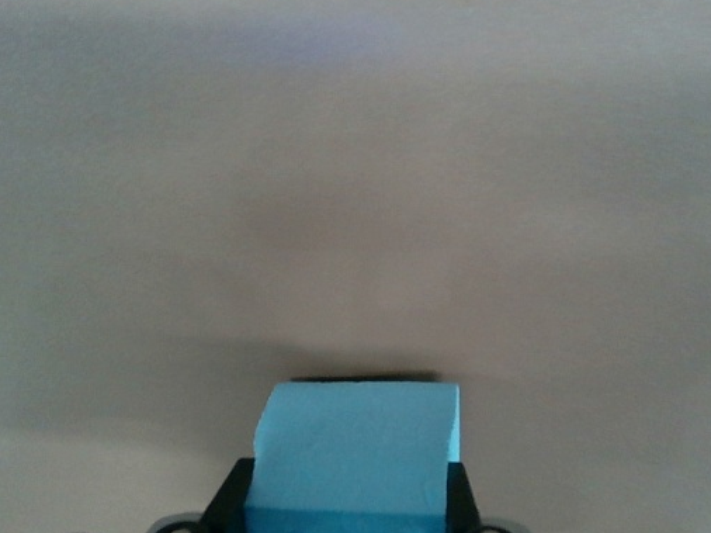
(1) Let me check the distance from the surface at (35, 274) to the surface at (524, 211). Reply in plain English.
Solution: Approximately 151 mm.
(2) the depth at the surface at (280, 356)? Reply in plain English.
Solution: That's 182 mm.
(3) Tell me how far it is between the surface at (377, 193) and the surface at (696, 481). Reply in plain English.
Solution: Approximately 163 mm.
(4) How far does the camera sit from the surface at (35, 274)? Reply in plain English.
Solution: Depth: 176 mm.
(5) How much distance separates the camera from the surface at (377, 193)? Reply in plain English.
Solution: I'd say 151 mm.
